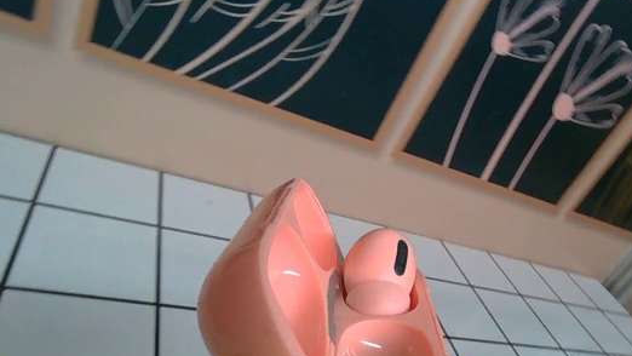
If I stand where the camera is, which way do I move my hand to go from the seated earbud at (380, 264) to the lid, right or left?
left

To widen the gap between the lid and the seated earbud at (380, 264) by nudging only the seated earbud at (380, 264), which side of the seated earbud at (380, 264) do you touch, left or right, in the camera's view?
left

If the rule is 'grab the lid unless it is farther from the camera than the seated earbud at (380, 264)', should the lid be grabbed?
yes

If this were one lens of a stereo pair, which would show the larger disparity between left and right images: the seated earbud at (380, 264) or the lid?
the lid

